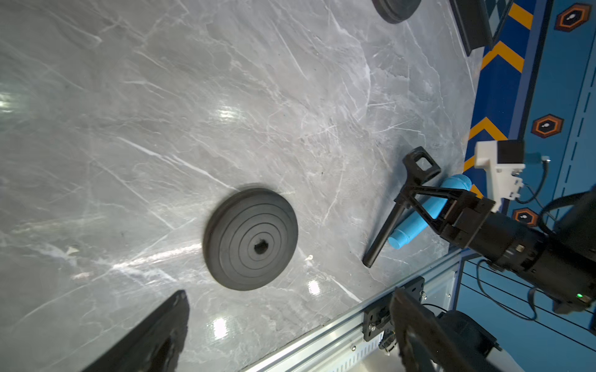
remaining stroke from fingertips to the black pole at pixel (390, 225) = 22.5 cm.
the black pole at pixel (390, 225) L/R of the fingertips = Right.
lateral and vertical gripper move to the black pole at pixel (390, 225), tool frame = 16.8 cm right / 13.5 cm down.
